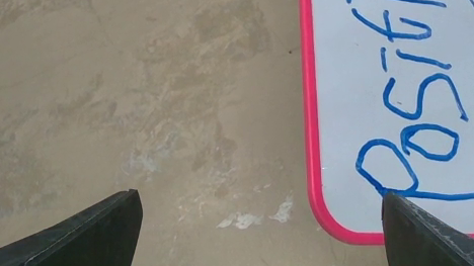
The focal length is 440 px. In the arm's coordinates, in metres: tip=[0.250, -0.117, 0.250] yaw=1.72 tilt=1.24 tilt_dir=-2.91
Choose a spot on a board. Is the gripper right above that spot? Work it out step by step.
Board: at (470, 116)
Spot straight below the gripper: (333, 263)
Offset right in the picture: about 0.100 m
Offset up in the picture: about 0.073 m
Picture right, in the arm's axes = (cos(yaw), sin(yaw)) = (cos(1.72), sin(1.72)) = (-0.149, 0.989)
Picture up, in the arm's axes = (-sin(yaw), cos(yaw)) = (-0.989, -0.149)
Move = offset right * picture right + offset up * picture up = 0.100 * (-0.149, 0.989) + 0.073 * (-0.989, -0.149) = (-0.087, 0.088) m
New position = tip + move = (0.250, -0.117) + (-0.087, 0.088) = (0.163, -0.029) m
Distance to move = sqrt((-0.087)^2 + 0.088^2) = 0.124 m
Lined up (within 0.02 m)? 0.124 >= 0.02, so no
